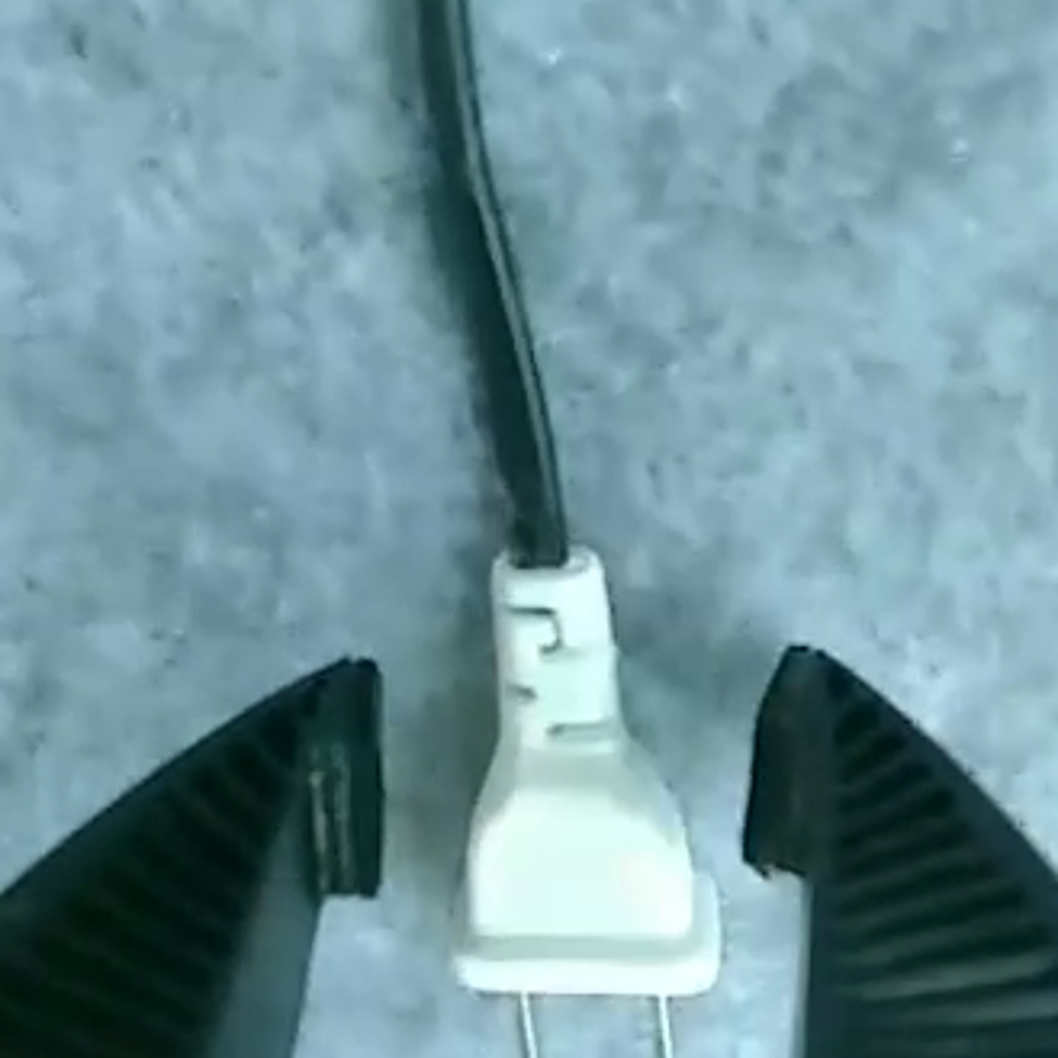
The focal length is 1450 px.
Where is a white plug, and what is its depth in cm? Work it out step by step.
Pixel: (586, 895)
Endpoints: (476, 808), (684, 828)
Size in the image = sqrt((684 - 476)^2 + (828 - 808)^2) = 209 px
Physical size: about 1.8 cm
Distance = focal length * physical size / size in the image = 1450 * 1.8 / 209 = 12.5 cm
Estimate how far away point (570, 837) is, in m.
0.124
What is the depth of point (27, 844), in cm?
14.3
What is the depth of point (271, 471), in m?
0.124
